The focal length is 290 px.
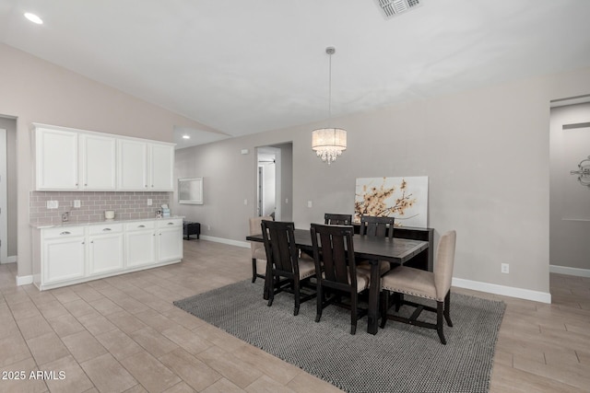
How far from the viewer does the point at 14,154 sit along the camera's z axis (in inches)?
205

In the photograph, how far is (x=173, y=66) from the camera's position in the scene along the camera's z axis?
161 inches

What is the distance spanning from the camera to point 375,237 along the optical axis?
359cm

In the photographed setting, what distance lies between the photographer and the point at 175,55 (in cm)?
381

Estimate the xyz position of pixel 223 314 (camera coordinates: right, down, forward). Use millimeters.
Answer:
(-767, 1267, 3100)

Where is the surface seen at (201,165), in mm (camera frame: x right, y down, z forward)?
(-2551, -854, 7867)

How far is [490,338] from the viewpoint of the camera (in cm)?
260

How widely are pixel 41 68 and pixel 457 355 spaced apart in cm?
625

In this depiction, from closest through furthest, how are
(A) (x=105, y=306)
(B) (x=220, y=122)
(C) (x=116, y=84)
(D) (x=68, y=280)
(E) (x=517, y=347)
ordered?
(E) (x=517, y=347), (A) (x=105, y=306), (D) (x=68, y=280), (C) (x=116, y=84), (B) (x=220, y=122)

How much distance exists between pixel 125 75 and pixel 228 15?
2443 millimetres

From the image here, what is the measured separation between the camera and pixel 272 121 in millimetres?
5797

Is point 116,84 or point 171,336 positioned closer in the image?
point 171,336

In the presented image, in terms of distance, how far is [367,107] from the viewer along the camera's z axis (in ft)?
15.5

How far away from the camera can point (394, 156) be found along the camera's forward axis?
4586mm

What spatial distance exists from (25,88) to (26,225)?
196 centimetres

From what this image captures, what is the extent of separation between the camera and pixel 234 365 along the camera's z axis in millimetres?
2211

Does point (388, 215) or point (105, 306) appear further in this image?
point (388, 215)

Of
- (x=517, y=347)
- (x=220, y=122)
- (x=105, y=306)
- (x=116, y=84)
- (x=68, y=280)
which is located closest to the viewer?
(x=517, y=347)

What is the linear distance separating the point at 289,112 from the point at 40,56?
3.79m

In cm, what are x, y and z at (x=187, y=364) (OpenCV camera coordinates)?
(-82, 129, 221)

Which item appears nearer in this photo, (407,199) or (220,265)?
(407,199)

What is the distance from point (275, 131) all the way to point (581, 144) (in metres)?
5.27

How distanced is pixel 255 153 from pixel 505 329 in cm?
536
